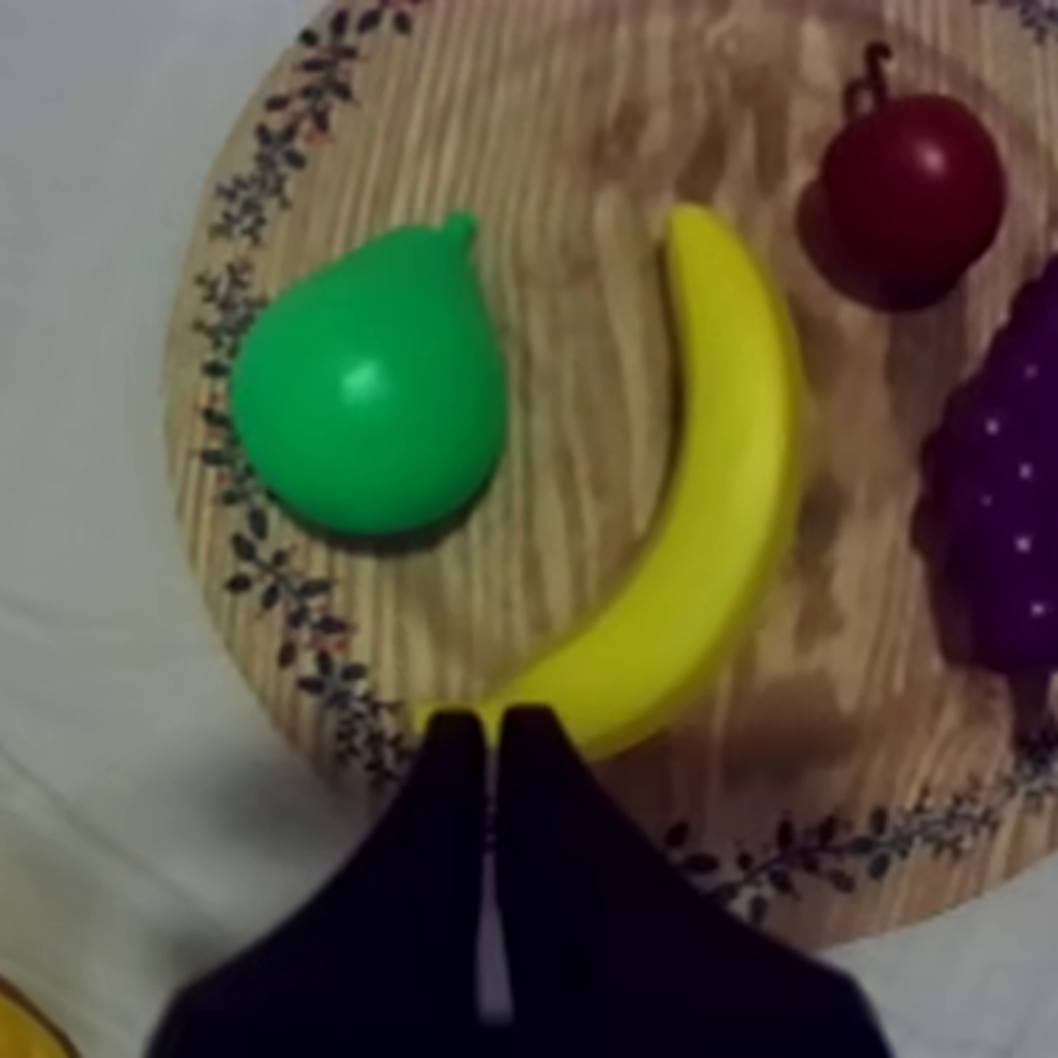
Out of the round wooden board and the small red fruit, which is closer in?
the small red fruit
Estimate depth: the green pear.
24.6 centimetres
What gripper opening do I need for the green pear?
6.8 centimetres
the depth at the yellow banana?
26.0 centimetres
